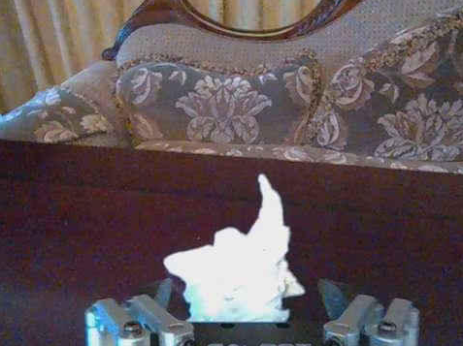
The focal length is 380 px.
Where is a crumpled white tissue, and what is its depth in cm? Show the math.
Location: (234, 268)
Endpoints: (185, 289), (288, 241)
Size in pixels = √((288 - 185)² + (289 - 241)²) = 114 px
True size ≈ 6.8 cm
Distance from the camera = focal length · true size / size in pixels = 380 · 6.8 / 114 = 22.7 cm
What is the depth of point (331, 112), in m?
1.214
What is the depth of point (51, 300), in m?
0.233
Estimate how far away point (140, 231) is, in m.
0.286
